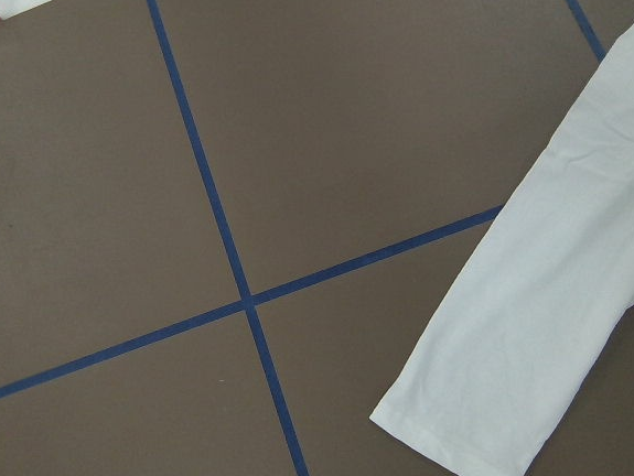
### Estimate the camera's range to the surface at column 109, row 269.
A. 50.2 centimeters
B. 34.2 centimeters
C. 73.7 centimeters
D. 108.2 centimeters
A. 50.2 centimeters

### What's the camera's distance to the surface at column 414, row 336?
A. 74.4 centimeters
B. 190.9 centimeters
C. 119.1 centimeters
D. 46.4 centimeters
D. 46.4 centimeters

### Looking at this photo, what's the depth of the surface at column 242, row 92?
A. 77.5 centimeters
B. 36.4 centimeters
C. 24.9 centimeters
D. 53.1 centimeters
D. 53.1 centimeters

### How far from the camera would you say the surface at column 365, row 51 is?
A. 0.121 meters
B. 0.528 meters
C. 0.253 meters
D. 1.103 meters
B. 0.528 meters

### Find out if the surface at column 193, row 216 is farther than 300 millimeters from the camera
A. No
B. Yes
B. Yes

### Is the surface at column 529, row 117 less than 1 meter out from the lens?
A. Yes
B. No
A. Yes

